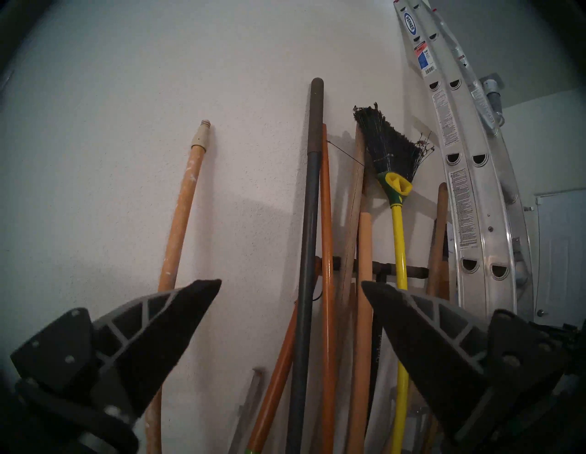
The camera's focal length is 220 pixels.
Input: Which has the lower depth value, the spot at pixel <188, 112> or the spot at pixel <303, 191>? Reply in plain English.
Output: The spot at pixel <188, 112> is nearer.
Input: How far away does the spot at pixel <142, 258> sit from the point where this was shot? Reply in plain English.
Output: 372 millimetres or so.
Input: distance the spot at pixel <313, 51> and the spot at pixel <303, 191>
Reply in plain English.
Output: Just about 438 millimetres.
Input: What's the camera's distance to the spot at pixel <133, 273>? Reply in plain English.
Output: Close to 363 millimetres.
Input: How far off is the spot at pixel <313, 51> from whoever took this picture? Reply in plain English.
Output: 604 millimetres or so.
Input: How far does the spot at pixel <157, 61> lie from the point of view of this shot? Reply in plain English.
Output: Roughly 397 millimetres from the viewpoint.
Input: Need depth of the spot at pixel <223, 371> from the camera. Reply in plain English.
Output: Somewhere near 422 millimetres.
